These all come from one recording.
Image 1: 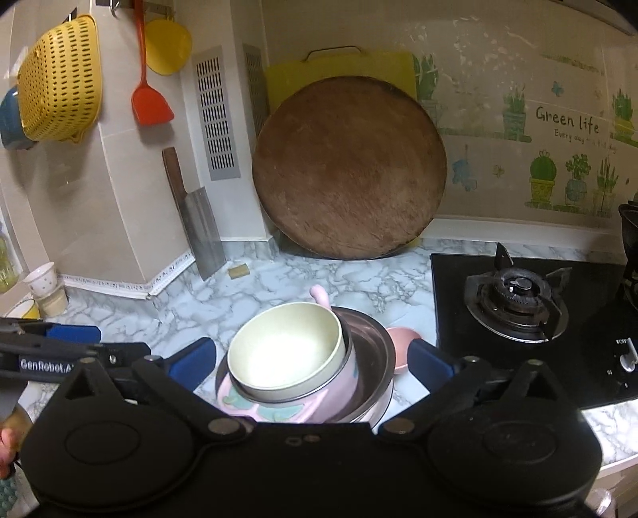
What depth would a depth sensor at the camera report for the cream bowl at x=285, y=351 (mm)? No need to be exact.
304mm

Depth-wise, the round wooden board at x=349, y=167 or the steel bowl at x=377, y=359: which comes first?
the steel bowl

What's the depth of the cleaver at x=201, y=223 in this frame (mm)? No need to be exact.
631mm

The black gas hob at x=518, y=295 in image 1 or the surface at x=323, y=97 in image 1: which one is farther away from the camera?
the surface at x=323, y=97 in image 1

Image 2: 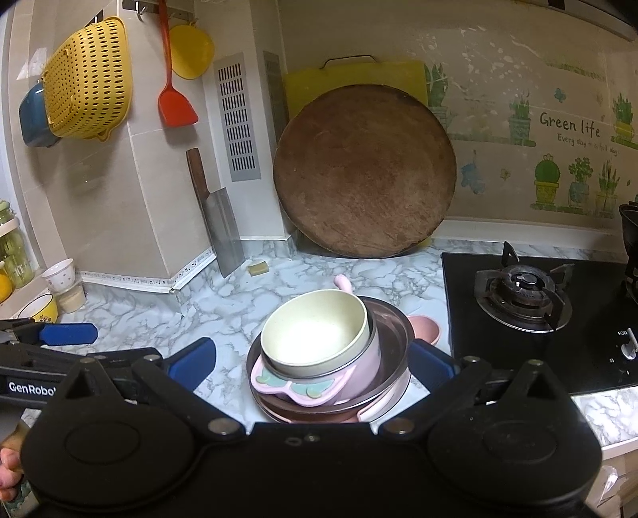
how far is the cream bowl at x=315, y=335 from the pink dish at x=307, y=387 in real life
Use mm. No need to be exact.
85mm

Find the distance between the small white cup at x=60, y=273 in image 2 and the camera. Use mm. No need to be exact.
566mm

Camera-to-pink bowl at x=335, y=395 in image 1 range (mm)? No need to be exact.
235mm

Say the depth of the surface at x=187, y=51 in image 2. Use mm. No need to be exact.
463mm

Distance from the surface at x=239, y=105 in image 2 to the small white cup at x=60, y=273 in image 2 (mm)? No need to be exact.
619mm

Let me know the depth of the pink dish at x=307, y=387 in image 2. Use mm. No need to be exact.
255mm

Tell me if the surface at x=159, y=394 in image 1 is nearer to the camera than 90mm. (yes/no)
yes

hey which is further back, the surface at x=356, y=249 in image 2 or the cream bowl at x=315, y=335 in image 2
the surface at x=356, y=249 in image 2

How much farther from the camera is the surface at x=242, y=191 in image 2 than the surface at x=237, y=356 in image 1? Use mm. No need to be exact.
401mm

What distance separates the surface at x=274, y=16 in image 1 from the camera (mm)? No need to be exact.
514mm

